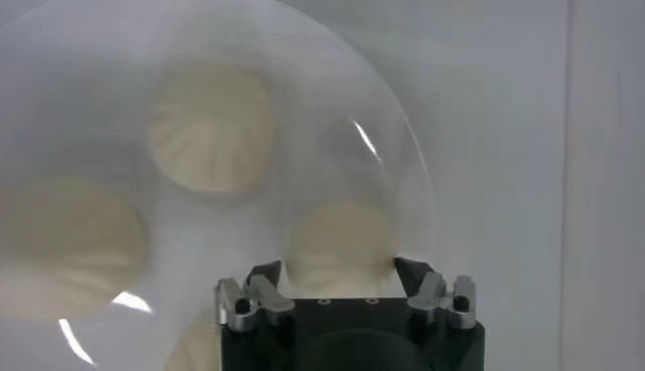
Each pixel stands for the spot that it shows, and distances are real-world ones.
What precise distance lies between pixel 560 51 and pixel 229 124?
0.312 m

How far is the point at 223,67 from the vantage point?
21.4 centimetres

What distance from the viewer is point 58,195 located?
0.192 metres

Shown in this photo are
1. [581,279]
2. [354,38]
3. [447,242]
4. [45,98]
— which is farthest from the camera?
[581,279]

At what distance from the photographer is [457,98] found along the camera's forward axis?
0.277 meters

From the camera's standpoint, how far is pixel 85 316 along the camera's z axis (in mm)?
201

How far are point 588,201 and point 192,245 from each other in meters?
0.356

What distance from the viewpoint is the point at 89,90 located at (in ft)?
0.636

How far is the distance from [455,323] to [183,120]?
19.0 cm

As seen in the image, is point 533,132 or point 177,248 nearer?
point 177,248

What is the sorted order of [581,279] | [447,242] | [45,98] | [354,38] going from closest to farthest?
[45,98]
[354,38]
[447,242]
[581,279]

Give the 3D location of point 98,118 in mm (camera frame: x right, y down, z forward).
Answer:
(-136, -44, 198)

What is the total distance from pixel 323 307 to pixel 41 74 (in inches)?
7.87

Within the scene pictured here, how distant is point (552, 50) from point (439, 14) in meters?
0.124

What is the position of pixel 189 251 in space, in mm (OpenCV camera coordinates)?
(-89, 39, 218)

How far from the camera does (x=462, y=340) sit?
141mm

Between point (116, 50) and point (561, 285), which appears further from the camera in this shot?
point (561, 285)

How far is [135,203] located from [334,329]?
14.8 centimetres

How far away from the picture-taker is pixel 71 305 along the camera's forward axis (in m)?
0.197

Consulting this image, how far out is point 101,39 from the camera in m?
0.190

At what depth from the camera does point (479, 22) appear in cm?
28.2

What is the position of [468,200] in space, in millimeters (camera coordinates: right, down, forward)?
(123, 7, 284)

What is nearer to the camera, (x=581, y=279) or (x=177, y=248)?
(x=177, y=248)
